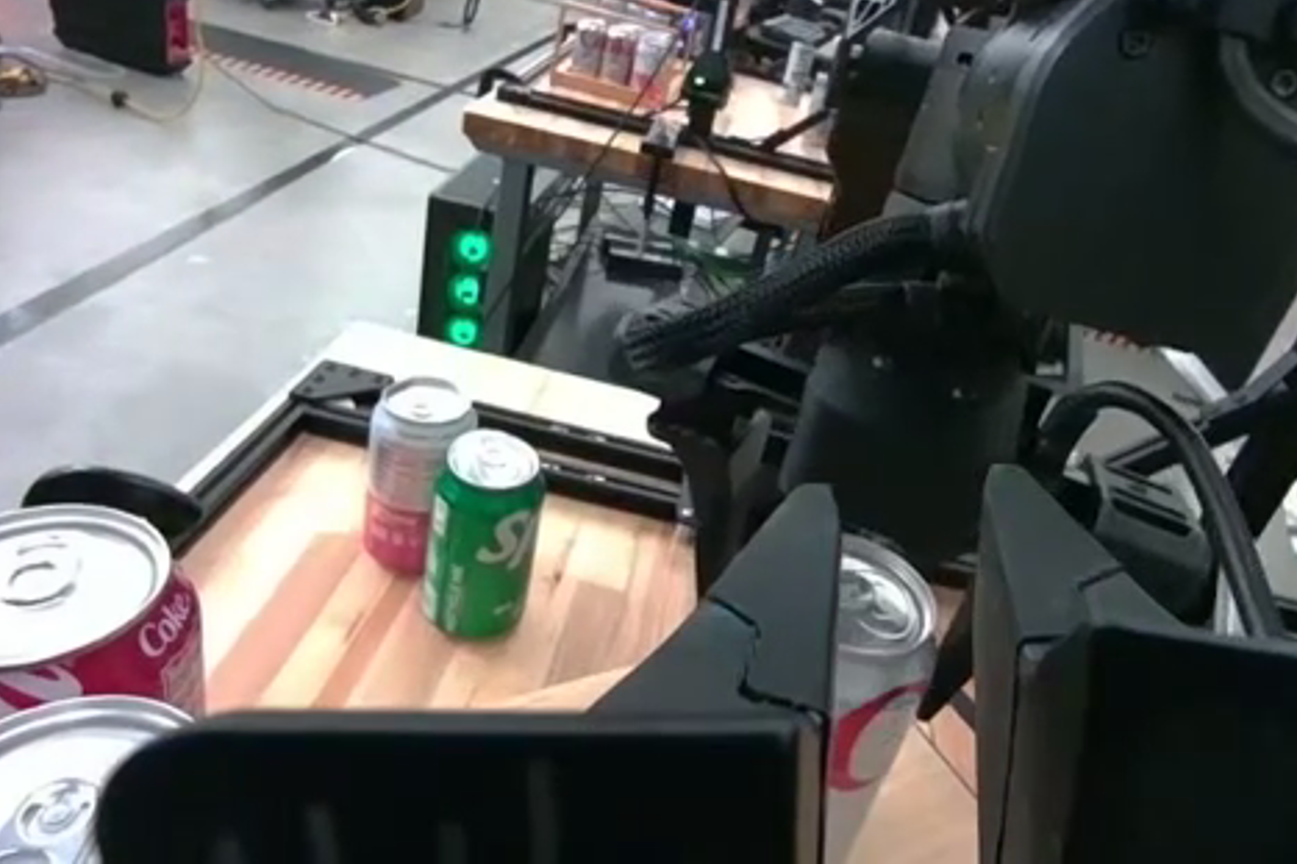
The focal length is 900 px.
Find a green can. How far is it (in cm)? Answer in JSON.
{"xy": [487, 504], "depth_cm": 52.0}
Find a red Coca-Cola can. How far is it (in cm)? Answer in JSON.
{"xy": [37, 612], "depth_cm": 20.4}
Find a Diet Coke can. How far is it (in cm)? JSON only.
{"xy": [881, 701], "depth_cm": 20.8}
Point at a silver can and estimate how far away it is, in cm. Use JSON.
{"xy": [592, 29], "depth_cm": 194.2}
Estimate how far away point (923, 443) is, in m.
0.207
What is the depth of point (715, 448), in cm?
27.4
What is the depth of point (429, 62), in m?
4.695
